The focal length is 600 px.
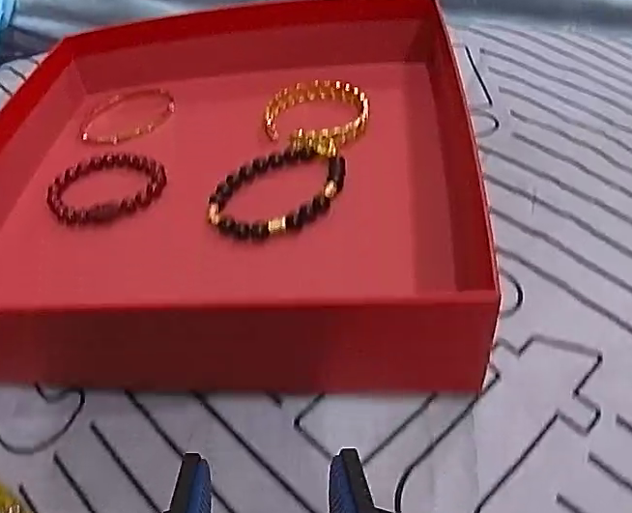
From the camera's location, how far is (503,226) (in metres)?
0.25

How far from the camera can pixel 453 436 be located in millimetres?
188

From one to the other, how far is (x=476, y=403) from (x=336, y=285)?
0.241 feet

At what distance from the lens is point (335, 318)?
169 mm

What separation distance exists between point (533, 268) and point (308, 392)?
10.6cm

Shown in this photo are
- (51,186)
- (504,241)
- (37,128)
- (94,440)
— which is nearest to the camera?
(94,440)

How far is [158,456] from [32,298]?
0.360 feet

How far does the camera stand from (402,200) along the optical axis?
10.59 inches

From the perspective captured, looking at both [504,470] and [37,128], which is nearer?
[504,470]

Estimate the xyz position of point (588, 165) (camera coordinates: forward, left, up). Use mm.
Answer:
(275, -135, 48)

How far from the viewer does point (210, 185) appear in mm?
294

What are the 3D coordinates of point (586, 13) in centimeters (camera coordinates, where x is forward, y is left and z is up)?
(43.8, -22.8, 20.9)

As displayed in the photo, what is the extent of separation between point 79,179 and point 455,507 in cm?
25.9

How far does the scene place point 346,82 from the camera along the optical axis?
0.35m

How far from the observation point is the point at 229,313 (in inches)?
6.70

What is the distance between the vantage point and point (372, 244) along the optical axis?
250 mm

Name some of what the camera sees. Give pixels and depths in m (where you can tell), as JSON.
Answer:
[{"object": "gold cuff", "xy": [318, 112], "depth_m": 0.330}, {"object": "thin gold bangle", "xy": [128, 114]}, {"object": "black bead bracelet", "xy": [274, 199]}, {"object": "red tray", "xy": [186, 344], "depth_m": 0.184}, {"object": "dark red bead bracelet", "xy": [105, 191]}]

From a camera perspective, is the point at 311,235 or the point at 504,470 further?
the point at 311,235
